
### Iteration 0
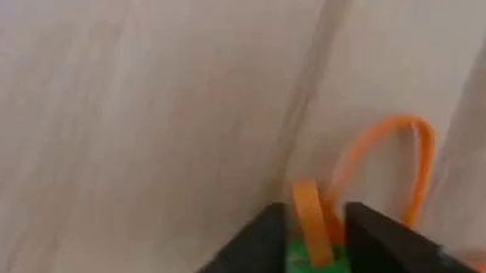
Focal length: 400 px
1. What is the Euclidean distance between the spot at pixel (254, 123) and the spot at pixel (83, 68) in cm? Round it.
Approx. 4 centimetres.
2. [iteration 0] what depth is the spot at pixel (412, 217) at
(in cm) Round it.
Approx. 11 centimetres.

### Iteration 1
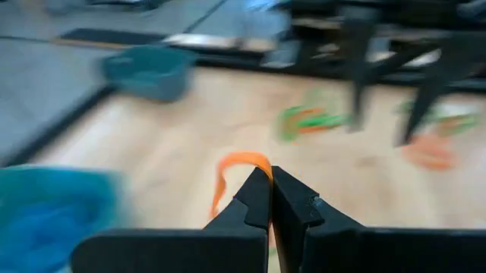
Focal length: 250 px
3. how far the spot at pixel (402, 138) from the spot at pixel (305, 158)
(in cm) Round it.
Approx. 18 centimetres.
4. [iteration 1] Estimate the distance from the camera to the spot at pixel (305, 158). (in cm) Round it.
Approx. 35 centimetres.
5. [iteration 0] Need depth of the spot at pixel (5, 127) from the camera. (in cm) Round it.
Approx. 10 centimetres.

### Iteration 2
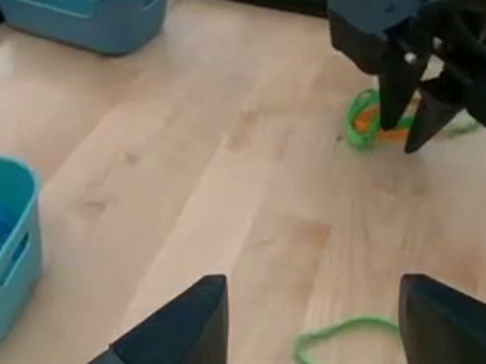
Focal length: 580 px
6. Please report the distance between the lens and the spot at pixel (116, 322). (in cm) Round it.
Approx. 31 centimetres.

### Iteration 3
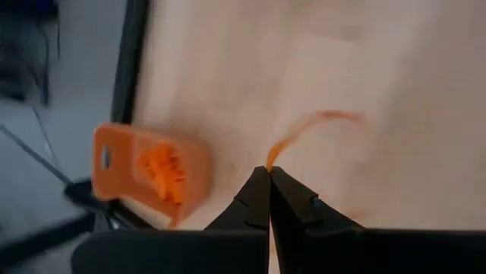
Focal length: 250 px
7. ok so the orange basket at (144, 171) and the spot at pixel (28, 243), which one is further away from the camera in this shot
The spot at pixel (28, 243).
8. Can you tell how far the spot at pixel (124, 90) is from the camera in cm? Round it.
Approx. 33 centimetres.
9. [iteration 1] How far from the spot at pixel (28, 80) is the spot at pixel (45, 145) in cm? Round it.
Approx. 276 centimetres.
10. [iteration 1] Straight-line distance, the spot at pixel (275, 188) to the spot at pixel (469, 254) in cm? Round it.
Approx. 5 centimetres.
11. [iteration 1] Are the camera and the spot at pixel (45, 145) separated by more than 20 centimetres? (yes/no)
Yes.
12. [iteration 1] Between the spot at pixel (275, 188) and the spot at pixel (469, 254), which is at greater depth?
The spot at pixel (275, 188).
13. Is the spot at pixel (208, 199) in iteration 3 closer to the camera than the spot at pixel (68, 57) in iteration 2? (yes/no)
Yes.
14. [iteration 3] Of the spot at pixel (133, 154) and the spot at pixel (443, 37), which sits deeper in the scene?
The spot at pixel (133, 154).
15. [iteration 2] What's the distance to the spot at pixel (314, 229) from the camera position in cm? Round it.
Approx. 36 centimetres.
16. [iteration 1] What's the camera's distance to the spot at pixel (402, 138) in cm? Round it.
Approx. 17 centimetres.
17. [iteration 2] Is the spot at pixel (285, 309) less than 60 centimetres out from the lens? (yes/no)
Yes.
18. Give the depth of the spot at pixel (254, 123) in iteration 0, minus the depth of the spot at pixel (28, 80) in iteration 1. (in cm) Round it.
-226 centimetres.
